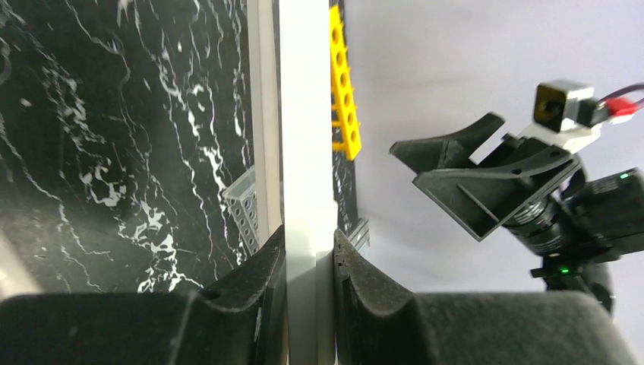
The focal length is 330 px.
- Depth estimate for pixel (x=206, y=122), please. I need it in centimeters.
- 39.8 centimeters or so.
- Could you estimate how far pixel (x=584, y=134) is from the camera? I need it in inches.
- Its depth is about 11.6 inches.
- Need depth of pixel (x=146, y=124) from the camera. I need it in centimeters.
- Around 33.4 centimeters.
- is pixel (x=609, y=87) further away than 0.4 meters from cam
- Yes
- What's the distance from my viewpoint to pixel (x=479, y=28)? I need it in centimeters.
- Estimated at 58.1 centimeters.
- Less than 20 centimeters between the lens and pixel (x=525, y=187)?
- No
